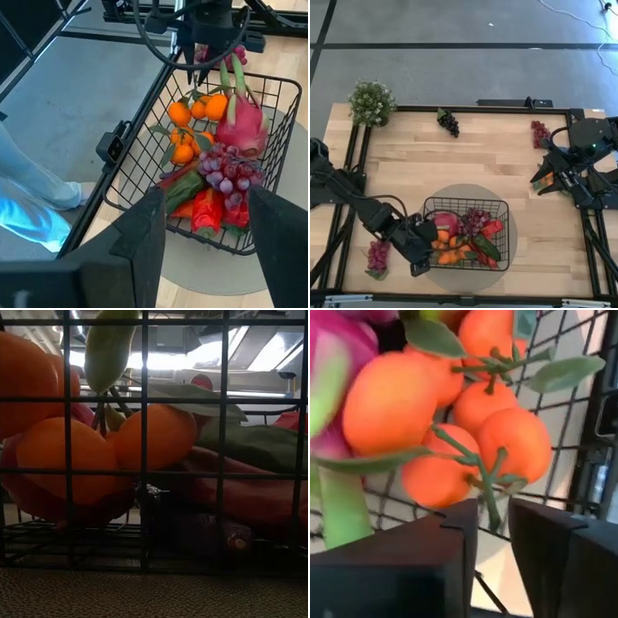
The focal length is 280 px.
**Question:** Estimate how much forward motion is left before the fingertips draw level with the pink radish near (x=243, y=128). Give it in millimetres.
**Answer:** About 330 millimeters along the axis.

**Question:** Find the left/right offset of the pink radish near (x=243, y=128) relative to the tips of the gripper. Give it in millimetres.
**Answer:** 91 millimeters right.

